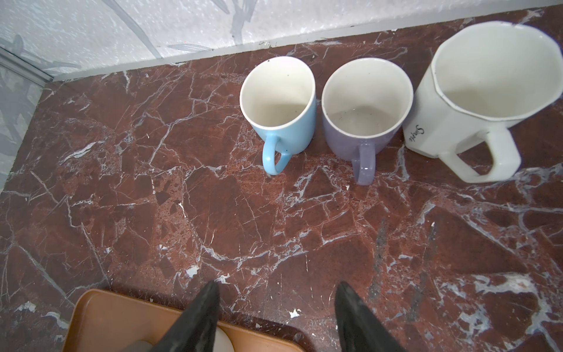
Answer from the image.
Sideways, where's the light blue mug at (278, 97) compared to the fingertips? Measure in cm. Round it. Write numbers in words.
Right by one centimetre

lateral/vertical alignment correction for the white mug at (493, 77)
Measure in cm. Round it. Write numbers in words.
Right by twenty-one centimetres / up by eight centimetres

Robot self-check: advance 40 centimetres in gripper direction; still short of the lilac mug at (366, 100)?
No

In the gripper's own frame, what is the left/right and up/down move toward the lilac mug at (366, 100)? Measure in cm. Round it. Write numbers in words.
Right by thirteen centimetres / up by five centimetres

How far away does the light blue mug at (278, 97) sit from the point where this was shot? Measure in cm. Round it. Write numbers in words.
Twenty-seven centimetres

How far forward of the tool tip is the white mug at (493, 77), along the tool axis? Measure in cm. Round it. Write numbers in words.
Fifteen centimetres

